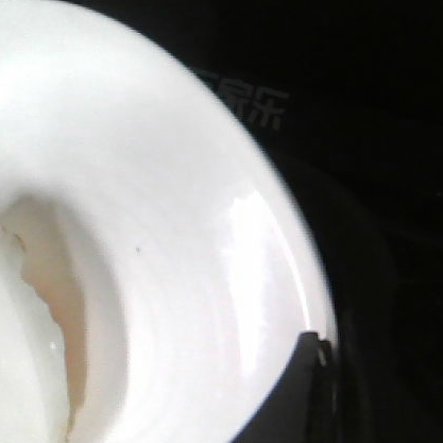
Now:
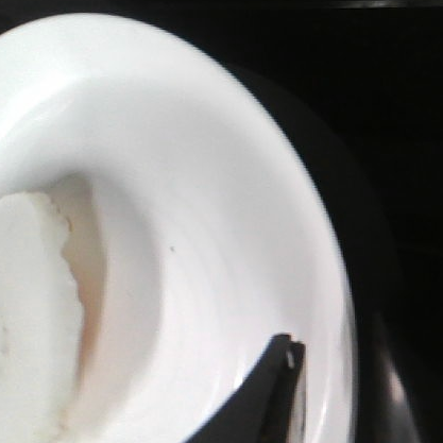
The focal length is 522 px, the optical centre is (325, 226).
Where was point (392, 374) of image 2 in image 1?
on the gripper
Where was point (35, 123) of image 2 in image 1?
out of view
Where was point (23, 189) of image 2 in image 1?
out of view
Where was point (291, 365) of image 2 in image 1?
on the gripper
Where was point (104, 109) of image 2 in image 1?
out of view
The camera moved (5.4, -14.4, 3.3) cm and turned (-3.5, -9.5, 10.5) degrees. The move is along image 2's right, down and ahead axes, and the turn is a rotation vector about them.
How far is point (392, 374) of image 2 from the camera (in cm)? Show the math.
Same point in image 1: it moves with the camera, so can't triangulate
Estimated depth ≈ 9.1 cm
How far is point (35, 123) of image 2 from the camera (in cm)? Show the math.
Same point in image 1: out of view, so can't triangulate
Estimated depth ≈ 18.3 cm
